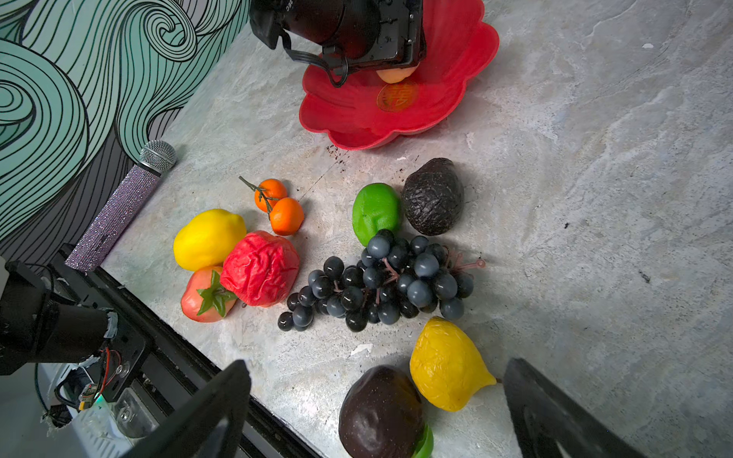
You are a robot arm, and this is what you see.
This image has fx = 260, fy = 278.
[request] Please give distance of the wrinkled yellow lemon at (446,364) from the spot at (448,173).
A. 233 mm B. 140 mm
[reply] B
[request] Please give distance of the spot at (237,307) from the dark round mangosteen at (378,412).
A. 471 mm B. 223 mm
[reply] B
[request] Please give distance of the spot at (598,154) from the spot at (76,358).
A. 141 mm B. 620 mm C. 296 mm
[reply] B
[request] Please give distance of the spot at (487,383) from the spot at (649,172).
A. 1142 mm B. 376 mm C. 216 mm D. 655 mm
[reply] C
